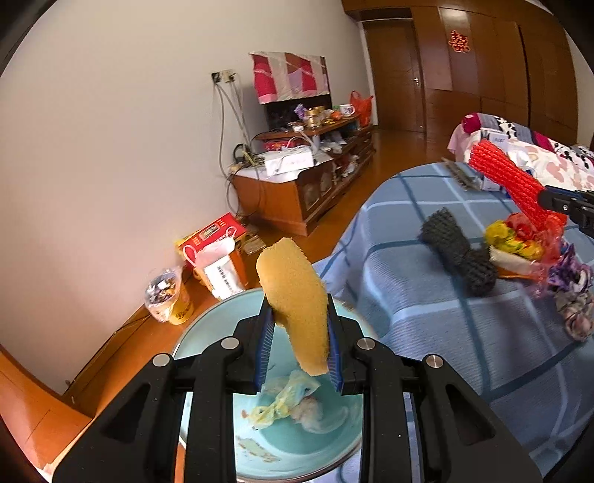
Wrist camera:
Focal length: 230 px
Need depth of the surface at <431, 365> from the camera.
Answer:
6.0cm.
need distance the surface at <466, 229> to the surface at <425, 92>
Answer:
346.2cm.
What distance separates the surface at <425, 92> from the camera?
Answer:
241.7cm.
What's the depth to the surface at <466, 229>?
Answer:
28.0cm.
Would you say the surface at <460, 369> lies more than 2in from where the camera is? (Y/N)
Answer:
Y.
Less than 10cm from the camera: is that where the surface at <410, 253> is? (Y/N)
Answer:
N.
